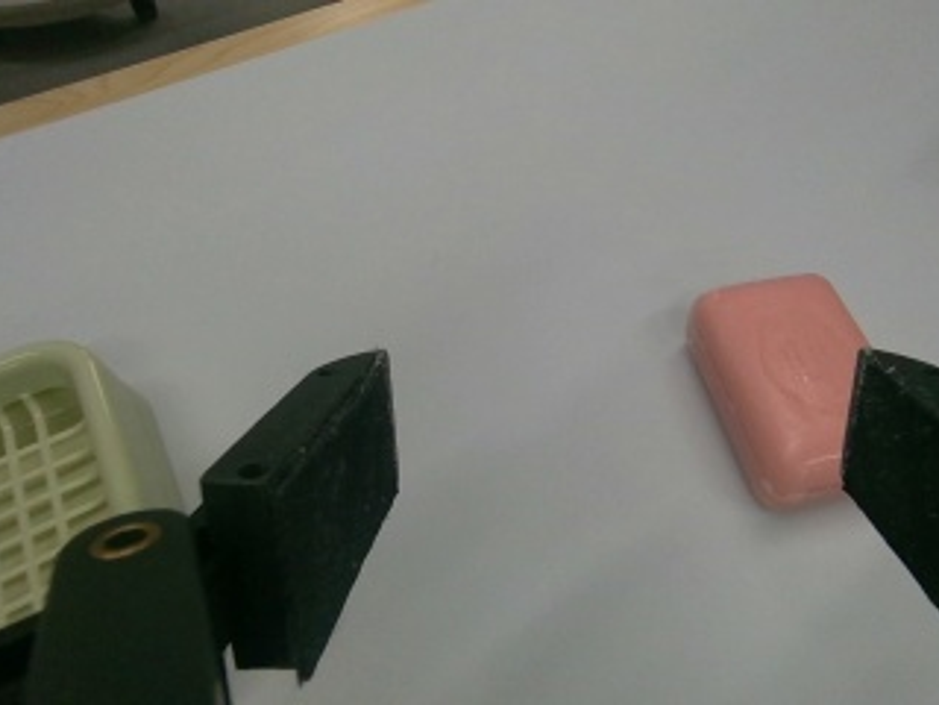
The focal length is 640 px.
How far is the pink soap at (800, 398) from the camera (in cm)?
21.2
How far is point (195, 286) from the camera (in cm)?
25.6
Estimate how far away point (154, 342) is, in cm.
23.9
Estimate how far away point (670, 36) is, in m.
0.372
